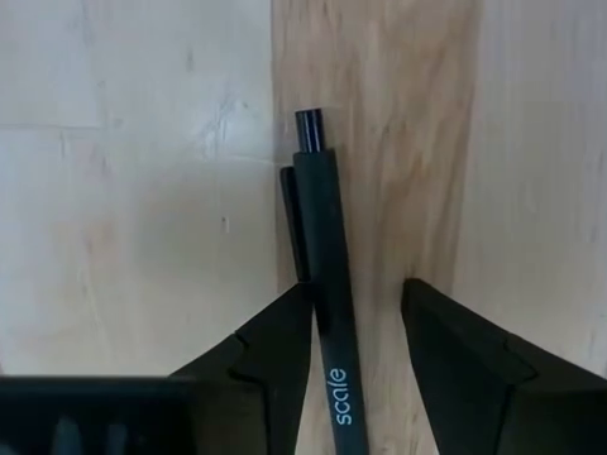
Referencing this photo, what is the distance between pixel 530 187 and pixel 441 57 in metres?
0.031

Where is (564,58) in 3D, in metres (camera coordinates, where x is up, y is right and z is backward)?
(0.030, 0.046, -0.069)

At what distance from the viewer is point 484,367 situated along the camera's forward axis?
0.206ft

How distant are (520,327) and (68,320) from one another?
109 mm

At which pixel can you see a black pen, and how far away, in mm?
(328, 253), 84 mm

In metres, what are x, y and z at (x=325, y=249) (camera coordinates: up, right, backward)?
(-0.005, 0.005, -0.084)

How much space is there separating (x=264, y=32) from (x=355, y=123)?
0.91 inches

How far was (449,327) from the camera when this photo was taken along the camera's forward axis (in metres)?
0.076

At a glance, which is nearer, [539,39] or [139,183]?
[539,39]

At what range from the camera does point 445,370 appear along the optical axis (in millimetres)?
77

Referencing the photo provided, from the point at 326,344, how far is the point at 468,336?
0.107ft

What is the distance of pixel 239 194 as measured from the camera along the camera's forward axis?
0.085 meters

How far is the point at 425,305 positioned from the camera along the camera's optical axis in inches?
3.35

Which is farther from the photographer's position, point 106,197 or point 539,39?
point 106,197

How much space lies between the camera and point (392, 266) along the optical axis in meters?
0.087

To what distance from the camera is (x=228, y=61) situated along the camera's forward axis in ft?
0.253

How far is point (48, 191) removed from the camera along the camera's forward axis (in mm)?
92
